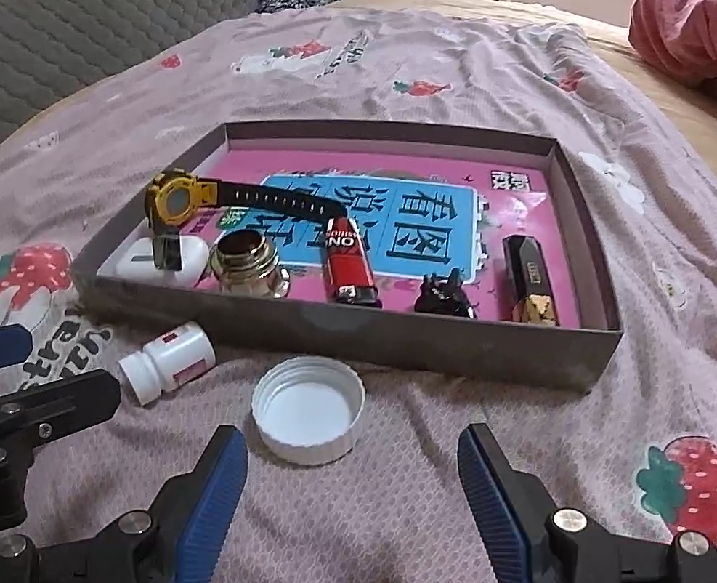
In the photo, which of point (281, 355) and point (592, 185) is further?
point (592, 185)

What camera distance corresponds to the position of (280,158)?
1.237 feet

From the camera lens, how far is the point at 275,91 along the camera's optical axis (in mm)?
523

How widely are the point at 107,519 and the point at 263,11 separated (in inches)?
58.07

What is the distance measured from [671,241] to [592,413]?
0.658 feet

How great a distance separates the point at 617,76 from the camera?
619 mm

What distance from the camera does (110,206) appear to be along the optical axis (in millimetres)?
342

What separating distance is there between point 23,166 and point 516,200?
21.10 inches

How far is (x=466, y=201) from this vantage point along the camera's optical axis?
1.018ft

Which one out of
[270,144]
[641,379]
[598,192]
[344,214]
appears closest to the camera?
[641,379]

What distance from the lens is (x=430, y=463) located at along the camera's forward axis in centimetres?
17.6

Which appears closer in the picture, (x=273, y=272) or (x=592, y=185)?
(x=273, y=272)

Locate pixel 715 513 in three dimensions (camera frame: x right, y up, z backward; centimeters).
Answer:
(16.2, -9.6, -13.3)

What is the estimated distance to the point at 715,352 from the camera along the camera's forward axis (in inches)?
8.15

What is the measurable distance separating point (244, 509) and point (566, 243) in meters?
0.24

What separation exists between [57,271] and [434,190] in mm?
287

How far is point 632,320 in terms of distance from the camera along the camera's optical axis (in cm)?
21.3

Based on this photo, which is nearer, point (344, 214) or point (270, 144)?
point (344, 214)

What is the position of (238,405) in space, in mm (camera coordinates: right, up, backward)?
(-57, -53, -201)

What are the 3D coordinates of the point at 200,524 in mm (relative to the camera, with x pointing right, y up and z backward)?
(-32, -46, -77)

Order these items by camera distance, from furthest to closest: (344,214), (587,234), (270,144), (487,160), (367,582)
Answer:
(270,144) > (487,160) > (344,214) > (587,234) > (367,582)

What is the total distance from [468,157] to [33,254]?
14.35 inches

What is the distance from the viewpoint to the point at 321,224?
292mm
